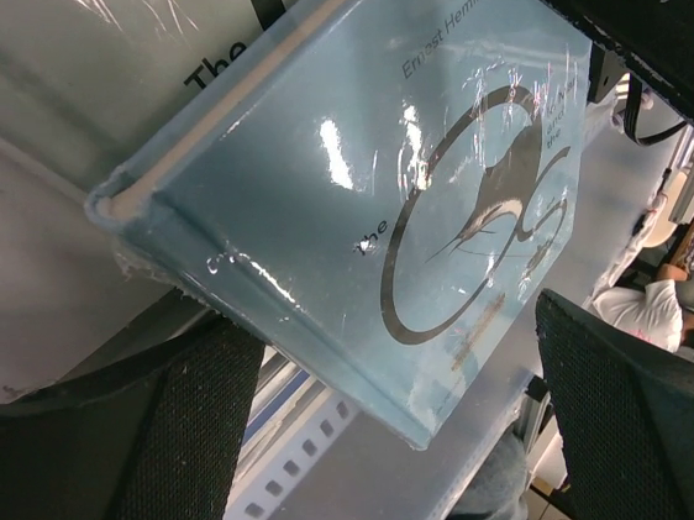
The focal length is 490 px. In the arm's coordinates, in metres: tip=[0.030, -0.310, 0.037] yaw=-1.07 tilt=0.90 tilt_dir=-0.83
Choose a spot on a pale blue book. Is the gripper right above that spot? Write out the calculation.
Pale blue book: pixel (363, 194)
Spot straight below the gripper: (396, 302)
Error right in the picture ≈ -0.012 m
Error up in the picture ≈ 0.047 m
Picture right, in the arm's axes = (cos(yaw), sin(yaw)) = (cos(-1.07), sin(-1.07)) = (0.480, -0.877)
Picture up, in the arm's axes = (-sin(yaw), cos(yaw)) = (0.877, 0.480)
Move = error right × picture right + error up × picture up = -0.012 × (0.480, -0.877) + 0.047 × (0.877, 0.480) = (0.035, 0.033) m
Target = tip + move = (0.030, -0.310) + (0.035, 0.033) = (0.065, -0.277) m
Length of the move = √(0.035² + 0.033²) = 0.048 m
Lined up (within 0.02 m)? 0.048 ≥ 0.02, so no
